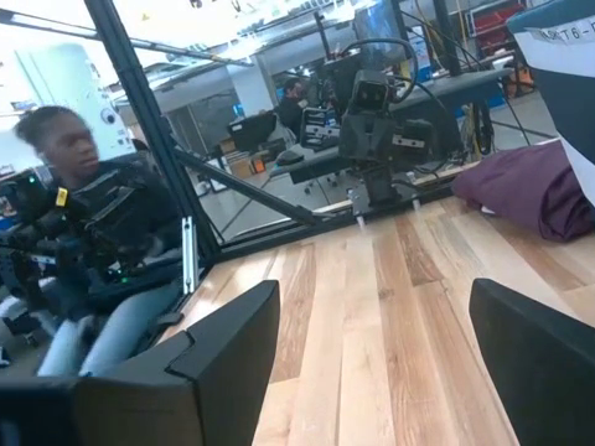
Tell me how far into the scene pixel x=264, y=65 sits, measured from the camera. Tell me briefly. Close to 417 cm.
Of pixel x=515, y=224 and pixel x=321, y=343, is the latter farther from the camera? no
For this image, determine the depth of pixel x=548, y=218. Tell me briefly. About 44 cm.
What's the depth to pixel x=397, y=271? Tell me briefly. 52 cm or so.
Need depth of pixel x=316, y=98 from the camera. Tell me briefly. It's about 57 cm away.
